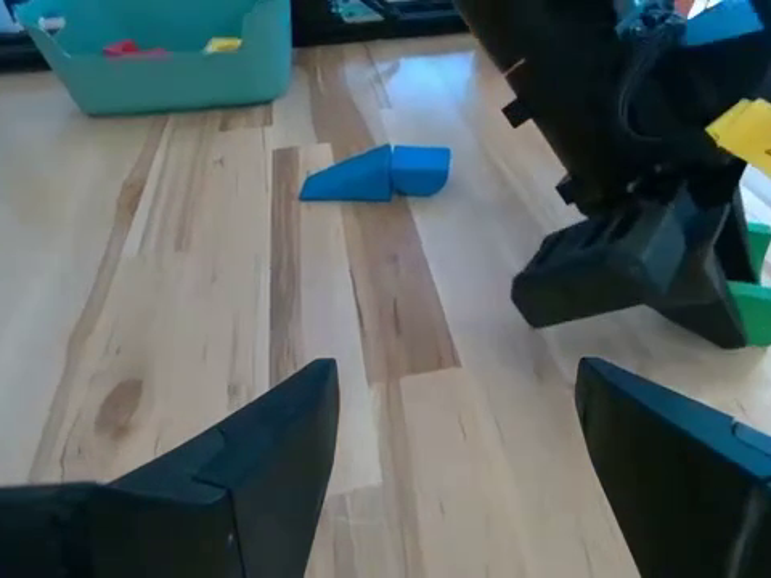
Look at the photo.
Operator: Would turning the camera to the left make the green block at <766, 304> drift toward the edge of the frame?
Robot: Yes.
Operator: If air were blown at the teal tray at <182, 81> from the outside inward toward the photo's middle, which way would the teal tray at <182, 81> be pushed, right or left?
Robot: Right.
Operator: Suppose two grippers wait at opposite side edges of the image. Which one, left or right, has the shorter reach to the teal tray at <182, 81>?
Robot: Left.
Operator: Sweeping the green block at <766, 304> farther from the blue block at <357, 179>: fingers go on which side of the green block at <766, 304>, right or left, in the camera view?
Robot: Left.
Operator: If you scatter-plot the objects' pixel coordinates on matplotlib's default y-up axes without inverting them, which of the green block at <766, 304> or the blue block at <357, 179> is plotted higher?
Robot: The green block.
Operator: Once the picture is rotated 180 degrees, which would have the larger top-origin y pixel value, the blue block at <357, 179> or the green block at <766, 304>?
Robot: The blue block.
